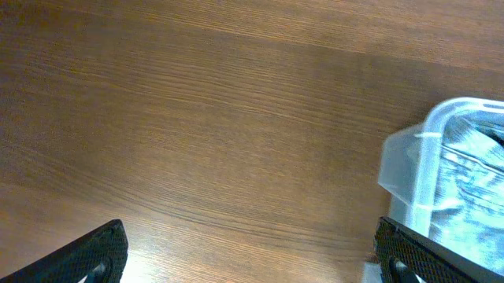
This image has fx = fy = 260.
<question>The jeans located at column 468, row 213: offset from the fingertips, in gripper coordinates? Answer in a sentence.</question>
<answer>The hand-frame displacement from the fingertips to the jeans located at column 468, row 213 is 7.3 in right, 3.0 in down and 3.8 in forward.</answer>
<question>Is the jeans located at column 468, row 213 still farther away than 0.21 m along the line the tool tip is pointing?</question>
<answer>no</answer>
